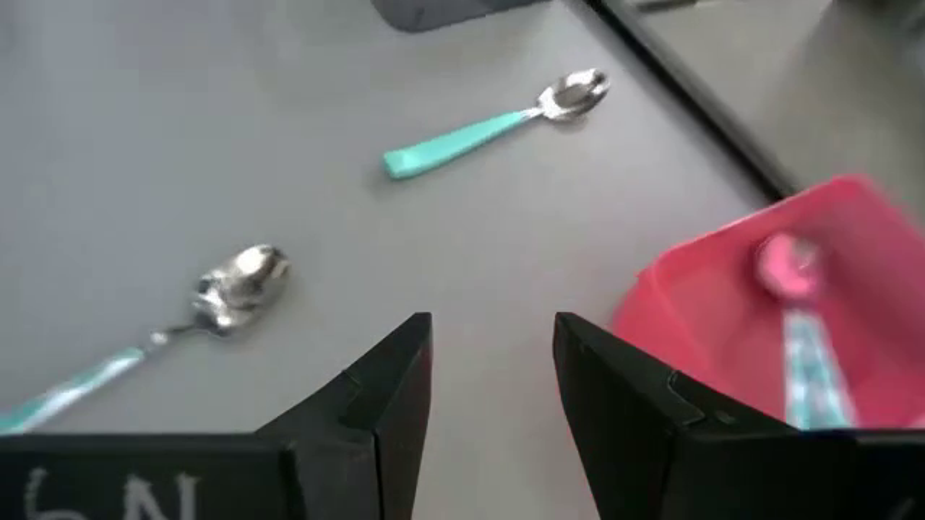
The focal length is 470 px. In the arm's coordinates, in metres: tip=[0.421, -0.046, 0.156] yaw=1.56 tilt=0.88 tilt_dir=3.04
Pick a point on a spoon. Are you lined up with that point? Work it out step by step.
Spoon: at (575, 93)
Spot straight below the gripper: (447, 438)
Error right in the picture ≈ 0.092 m
Error up in the picture ≈ 0.246 m
Picture right, in the arm's axes = (cos(yaw), sin(yaw)) = (cos(1.56), sin(1.56)) = (0.011, 1.000)
Picture up, in the arm's axes = (-sin(yaw), cos(yaw)) = (-1.000, 0.011)
Move = error right × picture right + error up × picture up = 0.092 × (0.011, 1.000) + 0.246 × (-1.000, 0.011) = (-0.245, 0.095) m
New position = tip + move = (0.421, -0.046) + (-0.245, 0.095) = (0.176, 0.049) m
Length of the move = √((-0.245)² + 0.095²) = 0.263 m
Lined up (within 0.02 m)? 0.263 ≥ 0.02, so no
